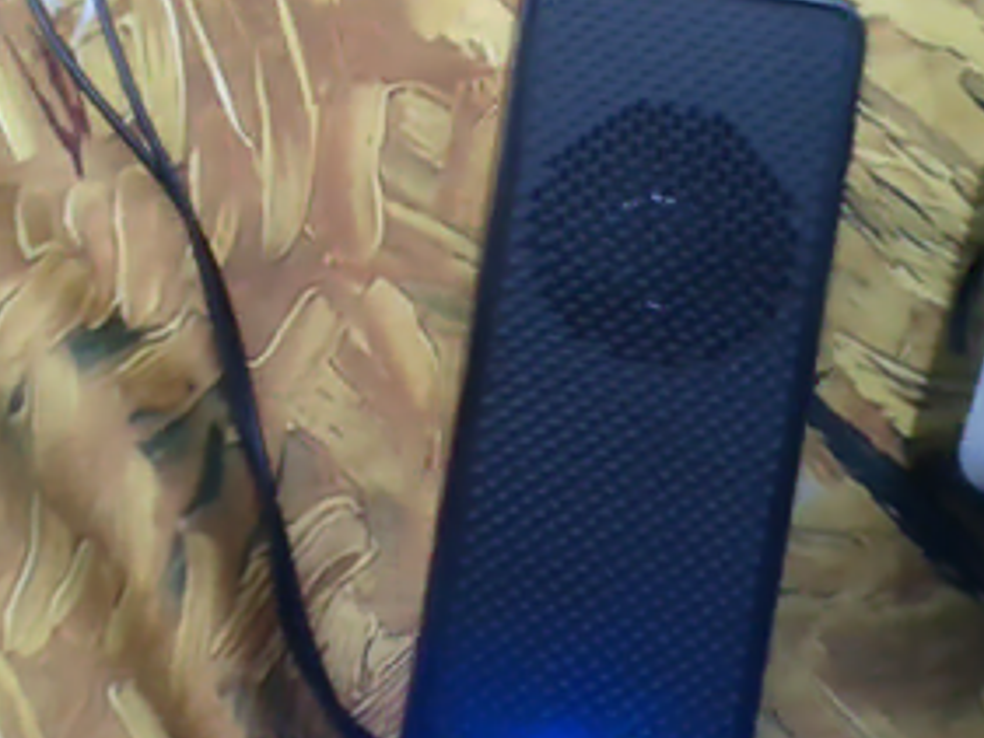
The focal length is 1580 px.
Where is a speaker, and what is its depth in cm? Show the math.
Position in the image: (681, 89)
Edge pixels: (463, 400), (795, 454)
Span in the image = √((795 − 463)² + (454 − 400)²) = 336 px
Actual span ≈ 5.6 cm
Distance from the camera = focal length × actual span / span in the image = 1580 × 5.6 / 336 = 26.3 cm
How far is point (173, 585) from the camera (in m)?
0.30
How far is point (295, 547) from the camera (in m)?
0.31
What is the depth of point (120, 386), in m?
0.30
